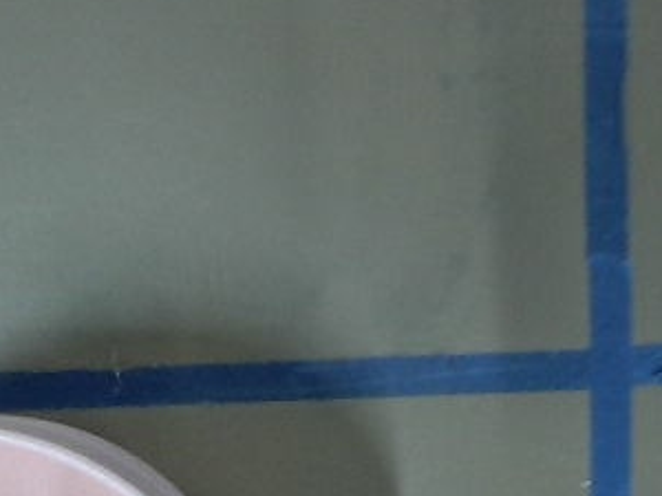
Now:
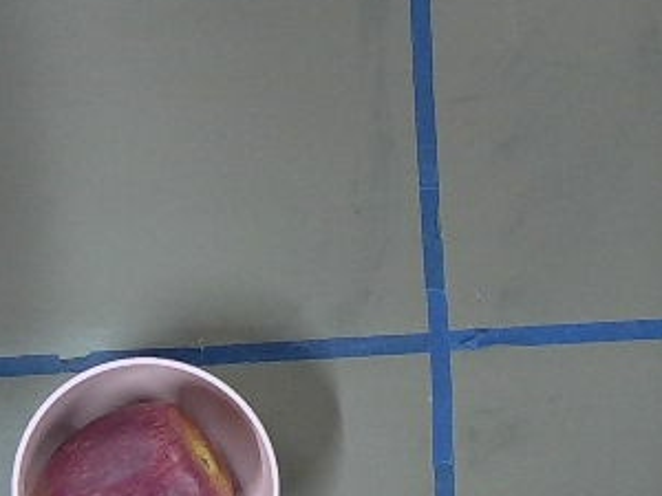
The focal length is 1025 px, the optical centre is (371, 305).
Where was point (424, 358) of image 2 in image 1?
[578, 400]
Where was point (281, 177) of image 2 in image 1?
[281, 11]
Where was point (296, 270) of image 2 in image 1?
[312, 212]
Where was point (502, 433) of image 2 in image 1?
out of view
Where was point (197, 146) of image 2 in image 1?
out of view
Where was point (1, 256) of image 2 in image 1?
out of view
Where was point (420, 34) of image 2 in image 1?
out of view
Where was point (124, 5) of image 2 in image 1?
out of view
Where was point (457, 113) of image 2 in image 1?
out of view
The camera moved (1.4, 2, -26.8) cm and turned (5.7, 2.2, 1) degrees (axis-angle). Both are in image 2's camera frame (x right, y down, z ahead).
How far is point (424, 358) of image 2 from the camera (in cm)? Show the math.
Same point in image 1: (578, 400)
Lens distortion: small
With the camera's turn undone = (578, 400) rotated by (-5.7, -2.2, -1) degrees = (542, 500)
Disparity in y = 500 − 358 = 142 px
Pixels from centre = 500 − 305 = 195 px
Depth = (focal length × move down − pixels from centre × move ahead) / disparity = (1025 × 2 − 195 × (-26.8)) / 142 = (2050 − (-5226)) / 142 = 7276 / 142 = 51.2 cm
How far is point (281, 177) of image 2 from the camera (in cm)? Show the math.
Same point in image 1: (281, 11)
Lens distortion: small
With the camera's turn undone = (281, 11) rotated by (-5.7, -2.2, -1) degrees = (240, 120)
Disparity in y = 120 − 177 = -57 px
Pixels from centre = 120 − 305 = -185 px
Depth = (focal length × move down − pixels from centre × move ahead) / disparity = (1025 × 2 − (-185) × (-26.8)) / (-57) = (2050 − 4958) / (-57) = -2908 / (-57) = 51.0 cm
